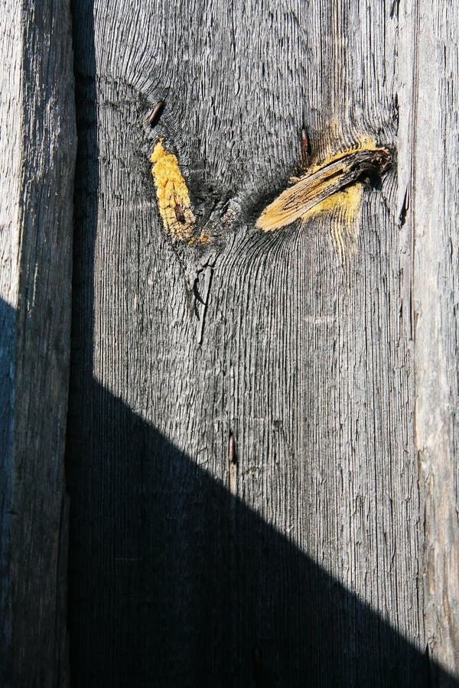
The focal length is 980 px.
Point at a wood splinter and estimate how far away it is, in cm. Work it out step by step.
Position in the image: (323, 186)
Edges: (255, 224), (384, 149)
Span in pixels = √((384 - 255)² + (224 - 149)²) = 149 px
Physical span ≈ 7.3 cm
Distance = focal length × physical span / span in pixels = 980 × 7.3 / 149 = 48.0 cm
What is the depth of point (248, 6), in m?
0.492
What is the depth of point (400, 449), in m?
0.458
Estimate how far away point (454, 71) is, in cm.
44.1
